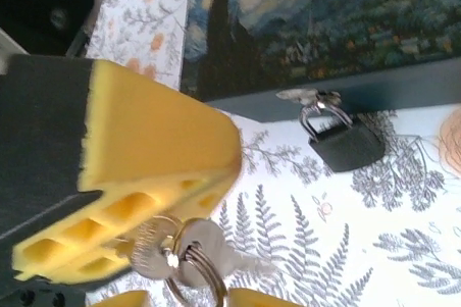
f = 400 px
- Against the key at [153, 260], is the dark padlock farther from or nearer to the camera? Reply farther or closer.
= farther
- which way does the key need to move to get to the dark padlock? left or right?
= right
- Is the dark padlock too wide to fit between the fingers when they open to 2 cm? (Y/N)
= Y
